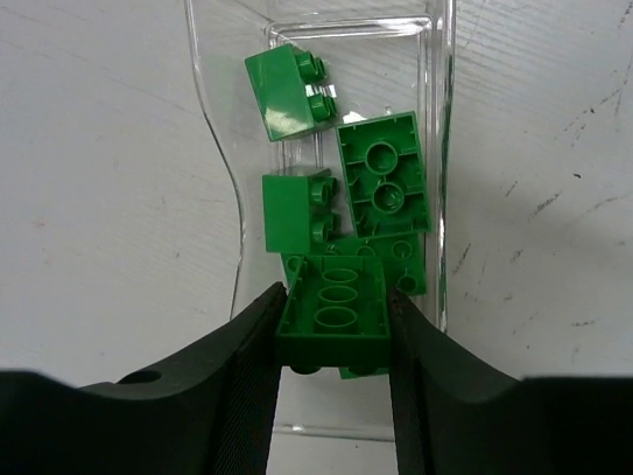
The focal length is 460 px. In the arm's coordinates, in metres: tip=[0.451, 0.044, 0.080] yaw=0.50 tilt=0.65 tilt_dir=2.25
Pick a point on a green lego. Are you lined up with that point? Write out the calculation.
Green lego: pixel (281, 72)
Spot straight below the gripper: (336, 294)
Gap right in the image ≈ -0.027 m
Gap up in the image ≈ 0.072 m
Image right, in the arm's axes = (cos(yaw), sin(yaw)) = (cos(0.50), sin(0.50)) = (0.878, 0.479)
Image up, in the arm's axes = (-sin(yaw), cos(yaw)) = (-0.479, 0.878)
Move = gap right · image right + gap up · image up = -0.027 · (0.878, 0.479) + 0.072 · (-0.479, 0.878) = (-0.058, 0.050) m
Target = tip + move = (0.451, 0.044) + (-0.058, 0.050) = (0.393, 0.094) m
Length of the move = √((-0.058)² + 0.050²) = 0.077 m
Lined up (within 0.02 m)? 0.077 ≥ 0.02, so no
